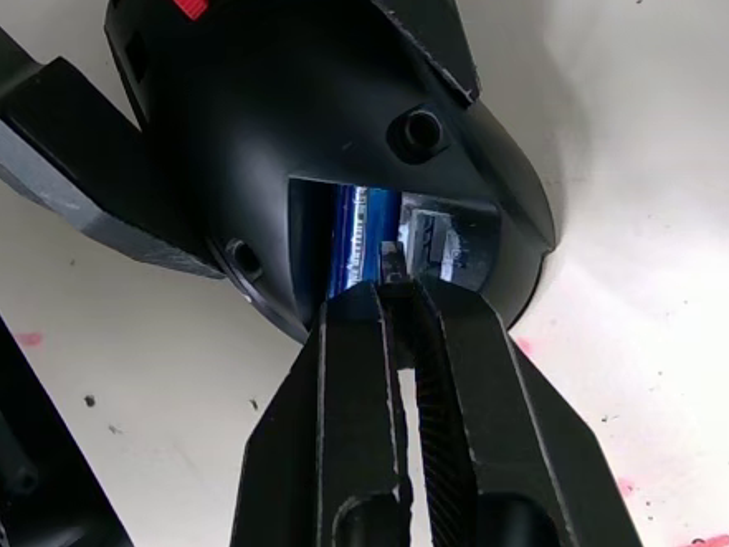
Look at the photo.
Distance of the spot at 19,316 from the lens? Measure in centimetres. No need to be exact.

17

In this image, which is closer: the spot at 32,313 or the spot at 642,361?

spot at 642,361

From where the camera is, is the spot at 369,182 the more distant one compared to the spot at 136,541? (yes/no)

No.

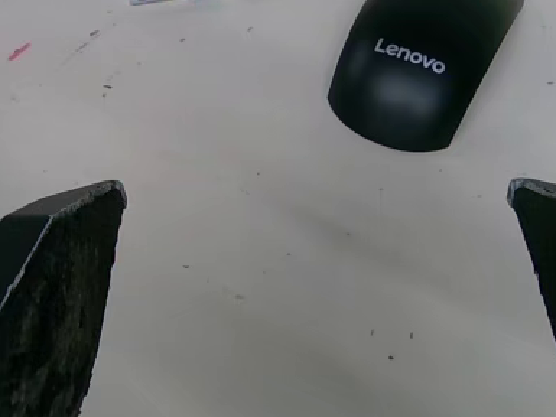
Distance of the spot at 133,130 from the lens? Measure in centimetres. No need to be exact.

20

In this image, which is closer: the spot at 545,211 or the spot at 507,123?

spot at 545,211

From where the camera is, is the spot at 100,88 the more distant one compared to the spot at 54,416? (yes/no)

Yes.

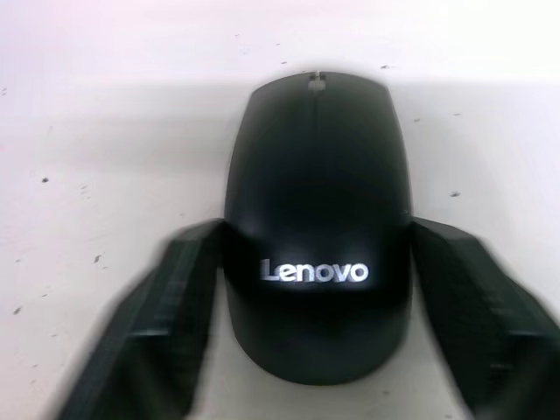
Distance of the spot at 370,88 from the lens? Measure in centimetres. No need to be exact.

13

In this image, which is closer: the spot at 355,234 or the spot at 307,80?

spot at 355,234

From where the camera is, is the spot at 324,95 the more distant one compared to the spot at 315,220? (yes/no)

Yes.

